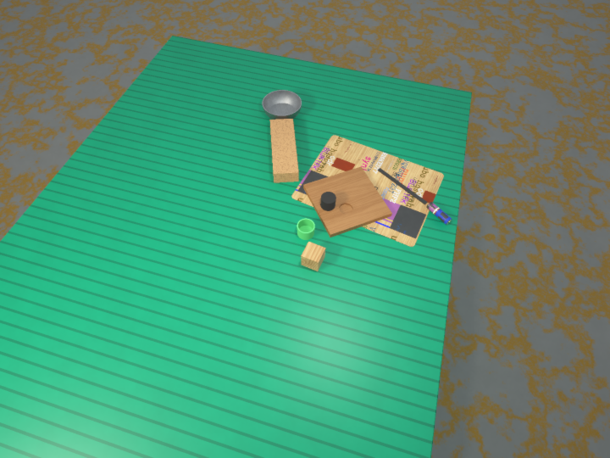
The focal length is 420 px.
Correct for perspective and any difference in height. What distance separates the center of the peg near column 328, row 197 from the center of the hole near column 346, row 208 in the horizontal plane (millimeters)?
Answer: 49
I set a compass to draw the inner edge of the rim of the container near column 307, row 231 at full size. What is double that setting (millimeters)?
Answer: 40
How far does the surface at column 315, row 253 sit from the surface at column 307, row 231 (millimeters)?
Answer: 96
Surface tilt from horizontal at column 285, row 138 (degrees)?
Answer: 0
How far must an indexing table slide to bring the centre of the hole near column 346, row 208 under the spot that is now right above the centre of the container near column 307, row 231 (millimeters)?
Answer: 126
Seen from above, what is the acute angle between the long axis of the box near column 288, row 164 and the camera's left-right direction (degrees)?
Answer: 85
